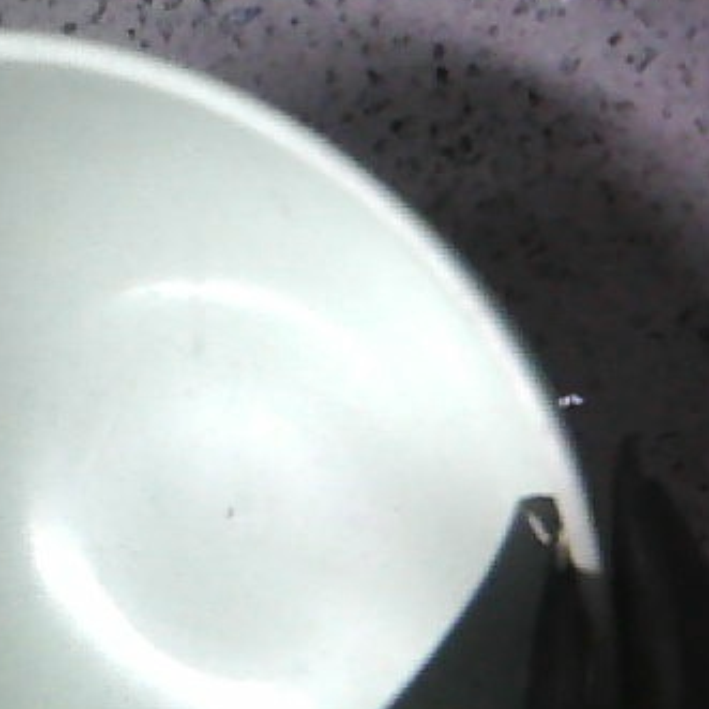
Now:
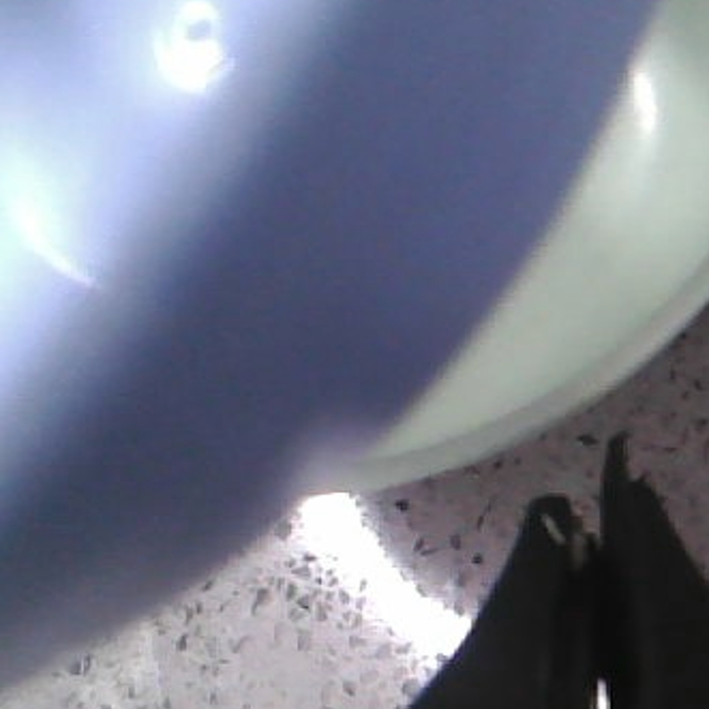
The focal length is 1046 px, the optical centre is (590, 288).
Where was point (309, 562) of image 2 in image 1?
out of view
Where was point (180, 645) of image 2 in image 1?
out of view
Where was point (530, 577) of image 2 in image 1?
on the gripper
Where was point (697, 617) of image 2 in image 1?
on the gripper
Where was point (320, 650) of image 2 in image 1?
out of view
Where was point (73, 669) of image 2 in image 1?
out of view
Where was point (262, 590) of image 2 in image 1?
out of view
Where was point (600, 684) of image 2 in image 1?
on the gripper
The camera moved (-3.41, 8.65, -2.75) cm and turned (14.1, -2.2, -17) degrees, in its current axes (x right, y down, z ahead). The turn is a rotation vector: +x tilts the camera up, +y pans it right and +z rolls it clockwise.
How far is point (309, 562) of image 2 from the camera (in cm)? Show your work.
In image 1: out of view, so can't triangulate
Depth by eye ≈ 16.5 cm
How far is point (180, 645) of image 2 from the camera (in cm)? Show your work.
In image 1: out of view, so can't triangulate
Depth by eye ≈ 16.6 cm
